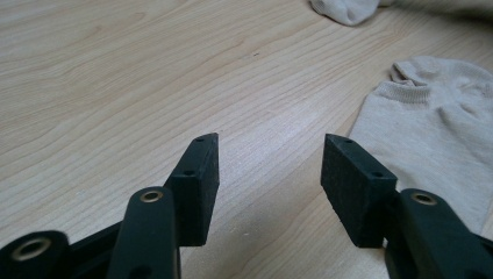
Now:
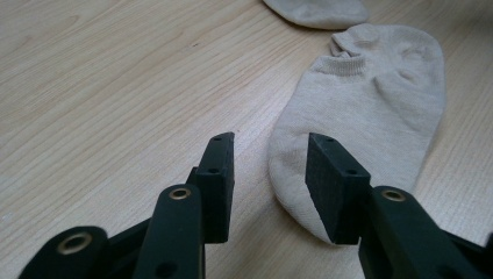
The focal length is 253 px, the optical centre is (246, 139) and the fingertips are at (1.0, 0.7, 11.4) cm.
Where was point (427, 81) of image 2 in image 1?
[488, 117]
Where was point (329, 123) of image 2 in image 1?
[397, 147]
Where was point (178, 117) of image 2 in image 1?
[241, 120]
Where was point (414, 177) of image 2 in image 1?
[486, 208]
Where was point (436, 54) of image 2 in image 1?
out of view
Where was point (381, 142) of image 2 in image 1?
[448, 170]
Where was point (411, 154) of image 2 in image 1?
[480, 185]
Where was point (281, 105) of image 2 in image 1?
[340, 122]
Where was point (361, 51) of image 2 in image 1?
[423, 81]
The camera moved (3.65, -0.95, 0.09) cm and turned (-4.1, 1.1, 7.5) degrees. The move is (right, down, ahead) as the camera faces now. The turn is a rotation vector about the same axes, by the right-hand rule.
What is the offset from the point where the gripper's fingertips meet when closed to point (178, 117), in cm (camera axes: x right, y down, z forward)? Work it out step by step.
In image 1: (241, 120)
Lens distortion: small
With the camera's turn undone = (241, 120) rotated by (4.1, -1.1, -7.5) degrees = (232, 103)
Disparity in x = 232 - 178 = 54 px
Pixels from centre = 232 - 246 = -14 px
Depth = (focal length * move right - pixels from centre * move ahead) / disparity = (253 * 3.65 - (-14) * 0.09) / 54 = (923.45 - (-1.26)) / 54 = 924.71 / 54 = 17.1 cm
Right of the camera = (x - centre x) * depth / focal length = (178 - 246) * 17.1 / 253 = -4.6 cm
Down from the camera = (y - centre y) * depth / focal length = (117 - 139) * 17.1 / 253 = -1.5 cm
Offset = (right, down, depth) - fingertips = (-4.6, -1.5, 17.1) - (1.0, 0.7, 11.4) = (-5.6, -2.2, 5.7) cm
Between the fingers? no
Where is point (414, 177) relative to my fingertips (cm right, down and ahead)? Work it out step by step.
In image 1: (486, 208)
Lens distortion: small
With the camera's turn undone = (486, 208) rotated by (4.1, -1.1, -7.5) degrees = (480, 157)
Disparity in x = 480 - 414 = 66 px
Pixels from centre = 480 - 246 = 234 px
Depth = (focal length * move right - pixels from centre * move ahead) / disparity = (253 * 3.65 - 234 * 0.09) / 66 = (923.45 - 21.06) / 66 = 902.39 / 66 = 13.7 cm
Right of the camera = (x - centre x) * depth / focal length = (414 - 246) * 13.7 / 253 = 9.1 cm
Down from the camera = (y - centre y) * depth / focal length = (177 - 139) * 13.7 / 253 = 2.1 cm
Offset = (right, down, depth) - fingertips = (9.1, 2.1, 13.7) - (1.0, 0.7, 11.4) = (8.1, 1.4, 2.3) cm
Between the fingers? no
